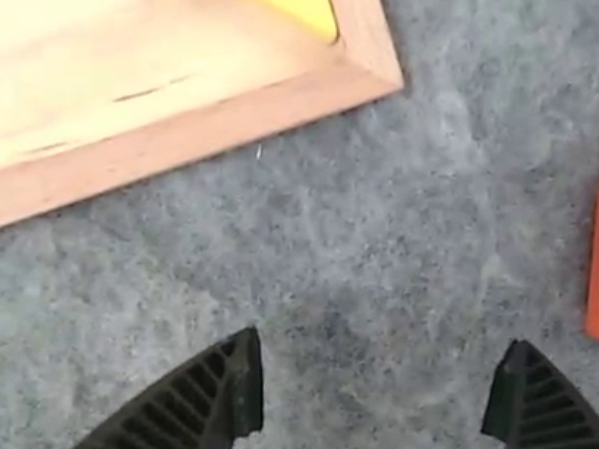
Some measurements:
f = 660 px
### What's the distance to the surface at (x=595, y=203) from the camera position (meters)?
Maybe 0.160 meters.

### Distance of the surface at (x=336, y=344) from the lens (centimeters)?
It's 15.3 centimeters away.

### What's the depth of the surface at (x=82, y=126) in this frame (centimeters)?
About 13.8 centimeters from the camera.

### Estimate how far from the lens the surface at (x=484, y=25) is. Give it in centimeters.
Depth: 15.2 centimeters.

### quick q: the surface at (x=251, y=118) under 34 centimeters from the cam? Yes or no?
yes

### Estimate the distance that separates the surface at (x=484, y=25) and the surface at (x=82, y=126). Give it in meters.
They're about 0.091 meters apart.

